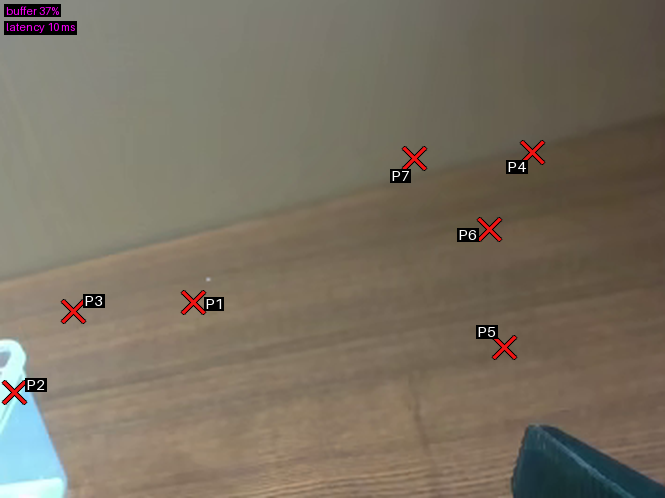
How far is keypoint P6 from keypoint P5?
0.153 m.
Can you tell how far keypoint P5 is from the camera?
0.395 m.
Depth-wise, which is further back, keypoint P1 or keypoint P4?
Keypoint P4.
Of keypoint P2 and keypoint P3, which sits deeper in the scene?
Keypoint P3.
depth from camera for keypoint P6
0.526 m.
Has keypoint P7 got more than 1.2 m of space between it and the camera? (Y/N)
N.
